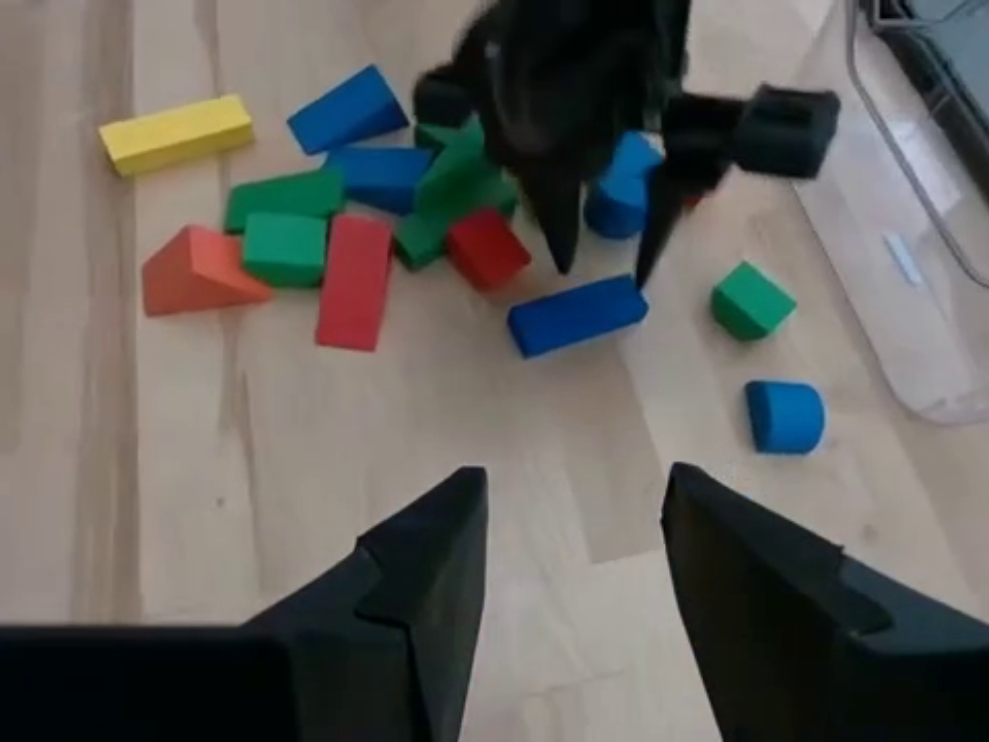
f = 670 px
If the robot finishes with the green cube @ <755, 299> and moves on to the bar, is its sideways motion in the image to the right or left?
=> left
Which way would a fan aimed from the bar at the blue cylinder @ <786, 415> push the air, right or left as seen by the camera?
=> right
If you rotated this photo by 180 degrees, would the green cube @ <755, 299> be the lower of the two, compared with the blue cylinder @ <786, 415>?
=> yes
